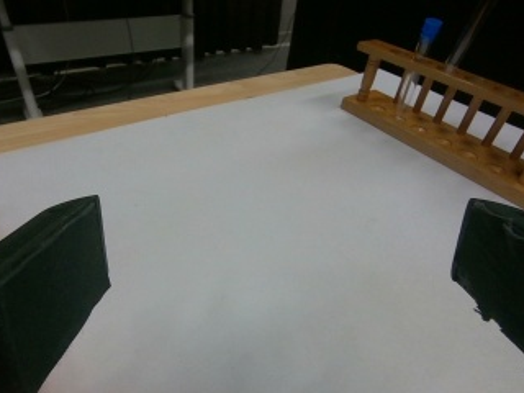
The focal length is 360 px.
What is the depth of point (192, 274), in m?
0.24
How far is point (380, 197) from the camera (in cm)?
33.0
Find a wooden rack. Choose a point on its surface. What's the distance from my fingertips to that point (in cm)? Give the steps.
Where the fingertips would meet: at (276, 220), depth ≈ 11.4 cm
Wooden rack: at (519, 179), depth ≈ 34.2 cm
Ahead = object depth - fingertip depth = 34.2 - 11.4 = 22.8 cm
Right of the fingertips ≈ 25.6 cm
Down from the fingertips ≈ -2.5 cm
Distance = sqrt(ahead^2 + right^2 + down^2) = sqrt(22.8^2 + 25.6^2 + (-2.5)^2) = 34.4 cm
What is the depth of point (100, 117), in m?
0.44
